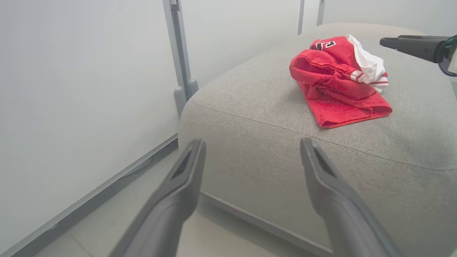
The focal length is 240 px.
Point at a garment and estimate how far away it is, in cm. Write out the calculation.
Pixel: (337, 72)
Opposite edges: (301, 89), (385, 70)
Apparent span = √((385 − 301)² + (89 − 70)²) = 86 px
Real span ≈ 14.2 cm
Distance = focal length × real span / apparent span = 240 × 14.2 / 86 = 39.6 cm
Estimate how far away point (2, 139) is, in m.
0.431
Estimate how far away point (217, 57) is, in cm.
96.9
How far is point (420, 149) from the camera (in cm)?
34.2
